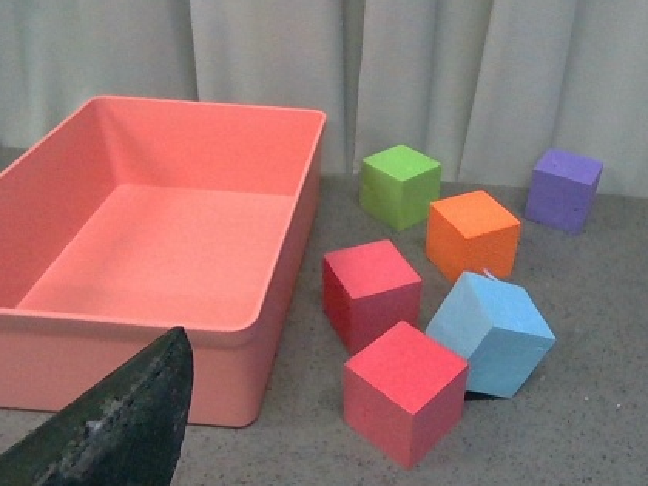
To get to the block at pixel <405, 383>, which way along the depth axis does the purple cube at pixel <565, 176> move, closer to the camera or farther from it?
Options: farther | closer
closer
Look at the block at pixel <405, 383>: is the purple cube at pixel <565, 176> to its left or its right in the photo?
Options: left | right
right
The block at pixel <405, 383> stays where it is. Does the purple cube at pixel <565, 176> need to move up or down in the image to get there?
Options: up | down
down
